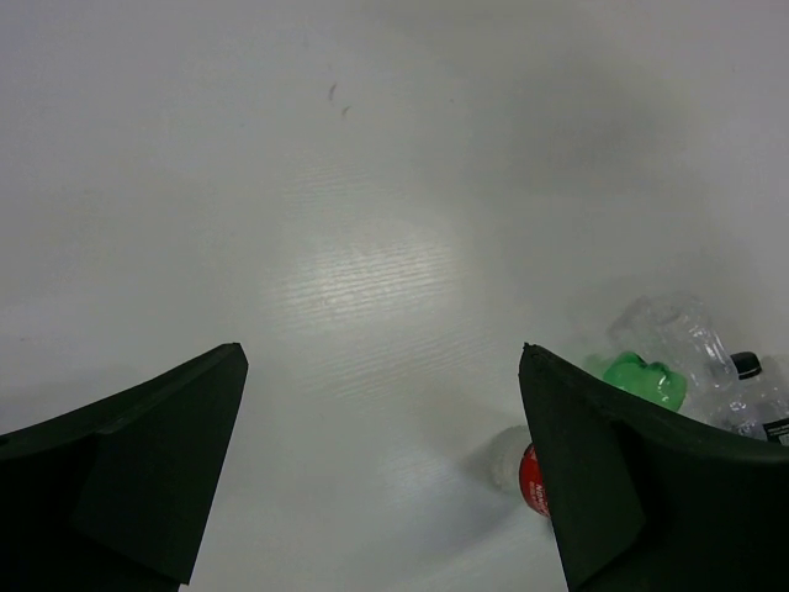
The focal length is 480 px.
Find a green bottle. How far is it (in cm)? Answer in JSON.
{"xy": [654, 381], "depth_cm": 39.0}
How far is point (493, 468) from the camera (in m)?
0.389
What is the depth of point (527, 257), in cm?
41.4
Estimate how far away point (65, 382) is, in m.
0.286
